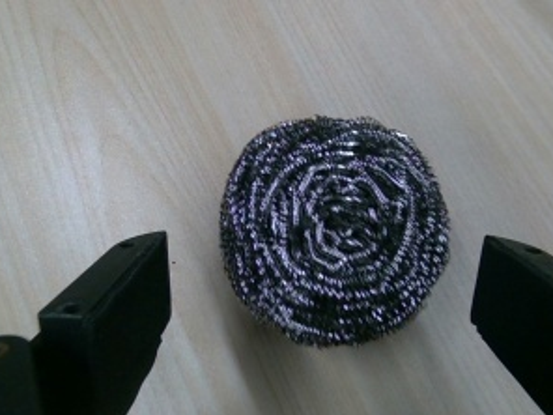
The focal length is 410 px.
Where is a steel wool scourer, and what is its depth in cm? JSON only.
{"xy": [335, 230], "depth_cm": 10.2}
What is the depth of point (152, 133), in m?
0.14
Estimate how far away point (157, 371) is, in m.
0.13
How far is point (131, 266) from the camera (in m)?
0.08
